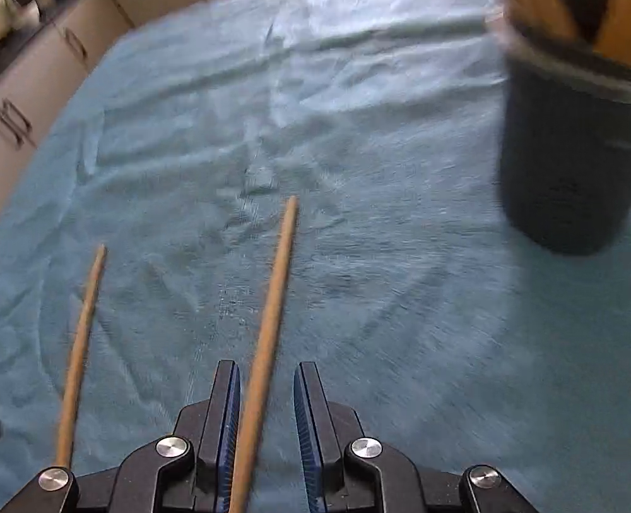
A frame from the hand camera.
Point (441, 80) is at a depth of 225 millimetres.
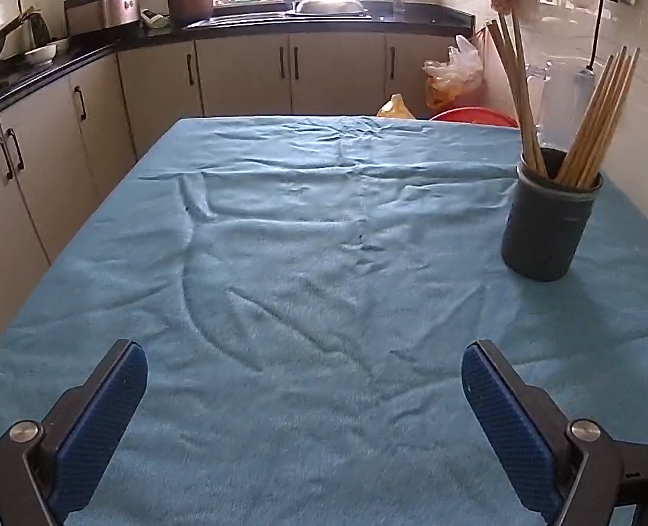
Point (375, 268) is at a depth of 360 millimetres.
